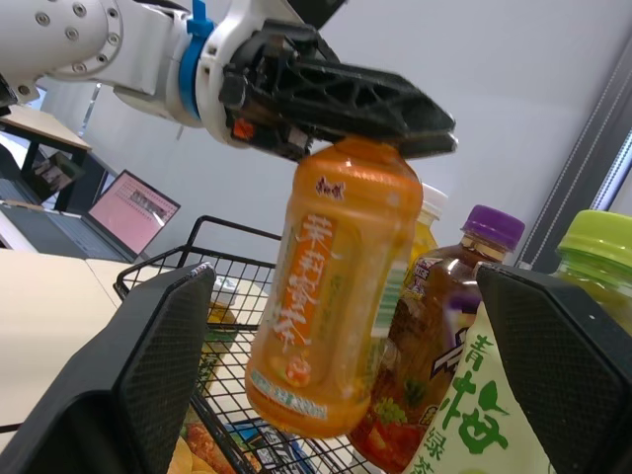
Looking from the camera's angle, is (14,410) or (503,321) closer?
(503,321)

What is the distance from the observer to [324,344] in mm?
154

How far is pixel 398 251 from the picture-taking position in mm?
155

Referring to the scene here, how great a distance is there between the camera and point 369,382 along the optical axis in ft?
0.546

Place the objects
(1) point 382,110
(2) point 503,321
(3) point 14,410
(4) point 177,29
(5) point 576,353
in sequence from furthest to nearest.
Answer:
(3) point 14,410
(4) point 177,29
(1) point 382,110
(2) point 503,321
(5) point 576,353

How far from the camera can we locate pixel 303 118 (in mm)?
160

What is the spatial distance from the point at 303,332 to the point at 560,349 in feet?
0.329

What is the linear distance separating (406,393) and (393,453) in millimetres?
33

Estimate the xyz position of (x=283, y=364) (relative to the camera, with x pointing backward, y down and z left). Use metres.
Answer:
(-0.157, 0.051, 0.014)

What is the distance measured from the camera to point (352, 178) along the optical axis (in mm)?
144

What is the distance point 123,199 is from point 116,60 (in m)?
1.161

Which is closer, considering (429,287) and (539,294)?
(539,294)

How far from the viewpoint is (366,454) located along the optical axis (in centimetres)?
21.6

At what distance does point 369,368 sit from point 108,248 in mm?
1137

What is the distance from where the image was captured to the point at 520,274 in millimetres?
87

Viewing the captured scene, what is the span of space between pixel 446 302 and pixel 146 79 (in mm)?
198

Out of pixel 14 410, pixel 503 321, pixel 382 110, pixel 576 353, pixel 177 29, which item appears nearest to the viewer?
pixel 576 353

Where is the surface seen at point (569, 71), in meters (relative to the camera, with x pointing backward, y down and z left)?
(-0.709, -0.313, -0.464)

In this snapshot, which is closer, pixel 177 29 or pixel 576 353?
pixel 576 353

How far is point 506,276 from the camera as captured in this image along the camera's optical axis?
0.090 m

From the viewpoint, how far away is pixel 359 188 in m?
0.144

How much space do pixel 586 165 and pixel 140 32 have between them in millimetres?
715

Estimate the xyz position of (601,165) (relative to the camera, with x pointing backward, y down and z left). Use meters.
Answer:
(-0.642, -0.126, -0.473)
